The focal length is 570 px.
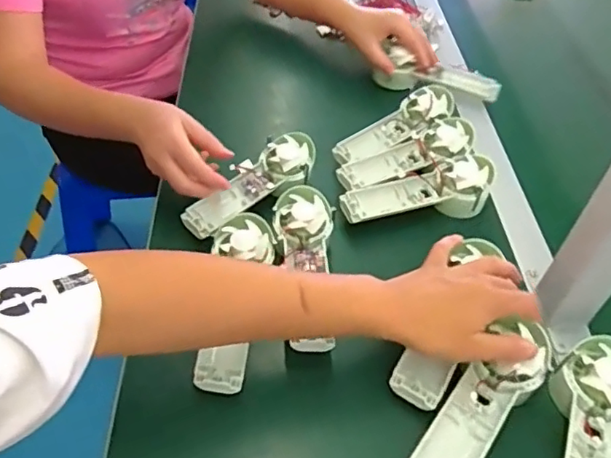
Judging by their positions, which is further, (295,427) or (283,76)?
(283,76)

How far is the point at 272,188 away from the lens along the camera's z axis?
64.6 centimetres

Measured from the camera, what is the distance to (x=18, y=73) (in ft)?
2.336

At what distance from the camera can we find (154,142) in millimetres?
604

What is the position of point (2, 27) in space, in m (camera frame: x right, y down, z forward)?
(-0.399, -0.266, 0.698)

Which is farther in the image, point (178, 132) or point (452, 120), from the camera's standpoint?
point (452, 120)

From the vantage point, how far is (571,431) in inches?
19.26

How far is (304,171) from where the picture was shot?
65.4 cm

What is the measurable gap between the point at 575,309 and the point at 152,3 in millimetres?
724

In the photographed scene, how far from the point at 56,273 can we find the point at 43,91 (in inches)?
17.34

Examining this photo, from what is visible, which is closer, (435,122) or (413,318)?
(413,318)

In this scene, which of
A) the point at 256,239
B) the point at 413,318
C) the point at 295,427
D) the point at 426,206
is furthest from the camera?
the point at 426,206

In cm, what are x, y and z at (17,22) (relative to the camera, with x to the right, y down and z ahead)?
(-37.6, -27.0, 69.5)

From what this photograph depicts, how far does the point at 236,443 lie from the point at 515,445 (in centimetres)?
22.7

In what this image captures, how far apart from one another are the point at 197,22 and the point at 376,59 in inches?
14.84

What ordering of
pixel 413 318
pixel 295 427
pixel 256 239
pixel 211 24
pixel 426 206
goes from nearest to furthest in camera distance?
pixel 413 318
pixel 295 427
pixel 256 239
pixel 426 206
pixel 211 24

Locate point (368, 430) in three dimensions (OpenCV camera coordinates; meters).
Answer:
(0.052, 0.170, 0.505)

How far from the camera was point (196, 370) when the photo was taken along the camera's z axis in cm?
49.0

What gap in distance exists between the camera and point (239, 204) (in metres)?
0.628

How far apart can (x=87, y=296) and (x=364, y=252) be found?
1.213 feet

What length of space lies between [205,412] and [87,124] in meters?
0.386

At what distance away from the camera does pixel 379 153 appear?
0.710m

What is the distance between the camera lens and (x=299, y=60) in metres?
0.989
